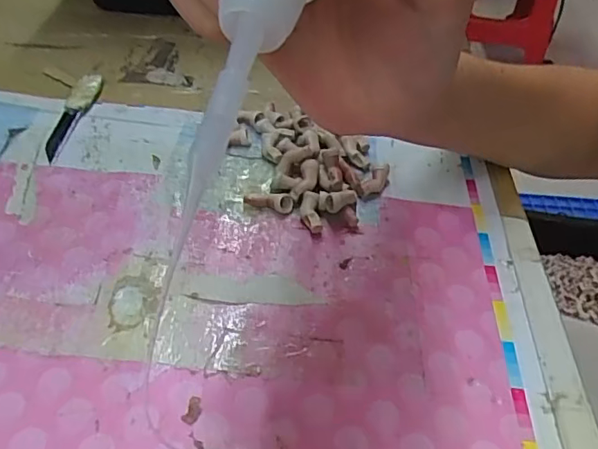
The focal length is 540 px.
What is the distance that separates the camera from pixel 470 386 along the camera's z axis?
0.199 metres

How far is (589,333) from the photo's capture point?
45.3cm

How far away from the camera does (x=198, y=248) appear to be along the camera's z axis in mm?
236

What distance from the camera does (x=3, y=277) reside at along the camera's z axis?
22.0 cm

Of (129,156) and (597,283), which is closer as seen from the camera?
(129,156)

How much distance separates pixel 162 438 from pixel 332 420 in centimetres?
5.8

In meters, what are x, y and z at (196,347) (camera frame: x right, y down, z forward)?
(-0.039, 0.047, 0.204)

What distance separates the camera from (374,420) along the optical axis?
18.7 cm

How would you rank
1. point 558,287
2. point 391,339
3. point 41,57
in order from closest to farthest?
point 391,339 < point 41,57 < point 558,287

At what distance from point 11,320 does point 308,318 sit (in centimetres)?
11.5

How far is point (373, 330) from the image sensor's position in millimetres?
212

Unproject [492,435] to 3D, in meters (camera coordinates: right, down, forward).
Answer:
(0.067, 0.073, 0.186)

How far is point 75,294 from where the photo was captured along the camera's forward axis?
215 mm

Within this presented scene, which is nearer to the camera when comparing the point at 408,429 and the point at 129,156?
the point at 408,429

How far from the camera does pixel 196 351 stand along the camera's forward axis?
20.3 centimetres

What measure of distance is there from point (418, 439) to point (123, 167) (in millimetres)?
187

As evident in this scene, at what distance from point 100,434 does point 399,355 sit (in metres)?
0.109

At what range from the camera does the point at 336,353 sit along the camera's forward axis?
20.5cm

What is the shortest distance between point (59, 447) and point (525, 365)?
0.169 meters

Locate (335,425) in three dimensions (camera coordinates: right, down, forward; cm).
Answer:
(1.3, 6.9, 18.5)

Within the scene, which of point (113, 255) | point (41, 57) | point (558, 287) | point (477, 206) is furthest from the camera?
point (558, 287)

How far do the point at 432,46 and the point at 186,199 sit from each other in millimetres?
146

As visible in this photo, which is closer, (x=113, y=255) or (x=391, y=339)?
(x=391, y=339)
